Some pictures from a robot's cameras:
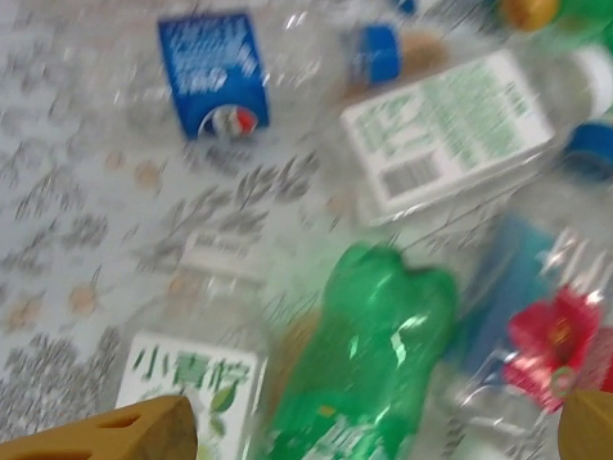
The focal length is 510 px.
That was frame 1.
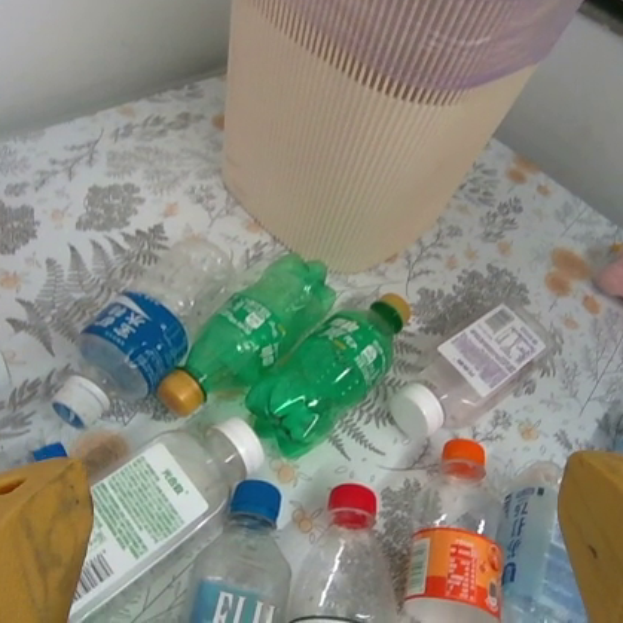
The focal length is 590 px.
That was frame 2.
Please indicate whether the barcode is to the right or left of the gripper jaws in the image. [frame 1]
right
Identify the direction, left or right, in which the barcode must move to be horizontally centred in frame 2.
right
